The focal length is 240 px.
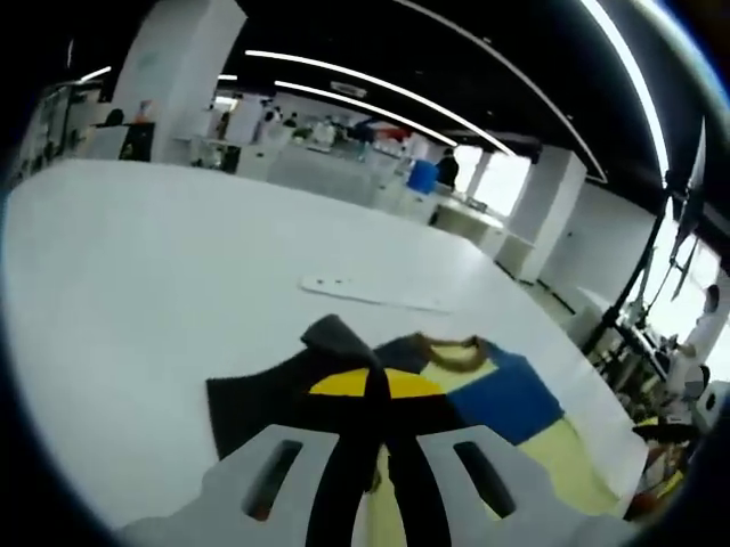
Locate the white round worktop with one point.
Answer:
[137, 262]

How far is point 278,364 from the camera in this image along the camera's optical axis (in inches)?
8.92

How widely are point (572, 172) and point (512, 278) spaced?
217.7 cm

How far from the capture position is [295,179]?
0.969 metres

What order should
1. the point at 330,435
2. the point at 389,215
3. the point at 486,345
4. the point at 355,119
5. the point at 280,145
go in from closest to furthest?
the point at 330,435, the point at 486,345, the point at 389,215, the point at 280,145, the point at 355,119

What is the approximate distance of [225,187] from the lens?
62.5 cm

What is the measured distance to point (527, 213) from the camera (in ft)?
11.557

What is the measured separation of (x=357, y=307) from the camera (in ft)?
1.186

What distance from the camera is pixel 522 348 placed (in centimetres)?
40.9

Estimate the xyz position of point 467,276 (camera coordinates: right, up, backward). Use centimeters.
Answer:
(25.5, -1.8, -64.2)

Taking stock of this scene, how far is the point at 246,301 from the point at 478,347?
353 millimetres

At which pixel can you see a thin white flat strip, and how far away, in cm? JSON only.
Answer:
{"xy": [371, 294], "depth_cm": 40.2}

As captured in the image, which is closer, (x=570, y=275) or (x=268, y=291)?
(x=268, y=291)

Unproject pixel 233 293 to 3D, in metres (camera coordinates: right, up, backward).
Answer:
(-0.191, -0.032, -0.286)

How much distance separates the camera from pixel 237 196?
59.0 cm

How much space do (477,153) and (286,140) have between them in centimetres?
505.5

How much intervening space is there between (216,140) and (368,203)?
6.144 ft

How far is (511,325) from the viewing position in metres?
0.478

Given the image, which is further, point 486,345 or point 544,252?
point 544,252
